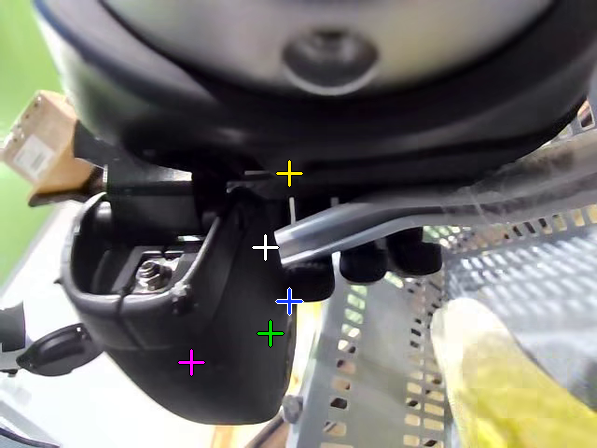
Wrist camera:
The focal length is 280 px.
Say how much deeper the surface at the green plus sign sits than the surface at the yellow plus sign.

0.023 m

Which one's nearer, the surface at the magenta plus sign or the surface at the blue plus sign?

the surface at the magenta plus sign

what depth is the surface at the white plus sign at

0.085 m

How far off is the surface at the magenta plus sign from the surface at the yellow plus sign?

0.050 m

